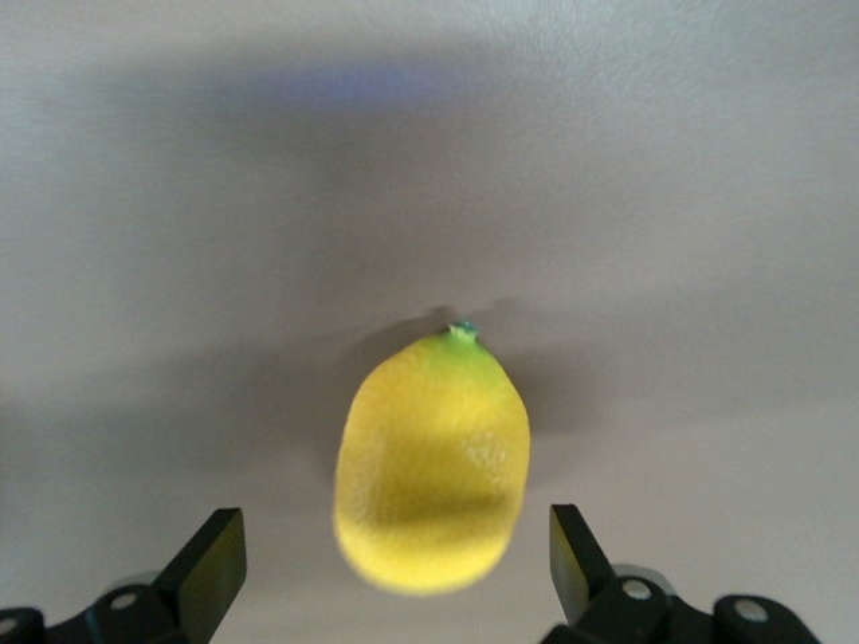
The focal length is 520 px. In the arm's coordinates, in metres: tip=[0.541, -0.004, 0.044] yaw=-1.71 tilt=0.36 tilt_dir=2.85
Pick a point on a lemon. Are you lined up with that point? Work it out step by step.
Lemon: at (434, 463)
Spot straight below the gripper: (398, 513)
Offset right in the picture ≈ 0.012 m
Offset up in the picture ≈ 0.026 m
Picture right, in the arm's axes = (cos(yaw), sin(yaw)) = (cos(-1.71), sin(-1.71)) = (-0.139, -0.990)
Picture up, in the arm's axes = (-sin(yaw), cos(yaw)) = (0.990, -0.139)
Move = offset right × picture right + offset up × picture up = 0.012 × (-0.139, -0.990) + 0.026 × (0.990, -0.139) = (0.024, -0.015) m
Goal = tip + move = (0.541, -0.004) + (0.024, -0.015) = (0.565, -0.019) m
Distance to move = √(0.024² + (-0.015)²) = 0.028 m
Lined up (within 0.02 m)? 0.028 ≥ 0.02, so no
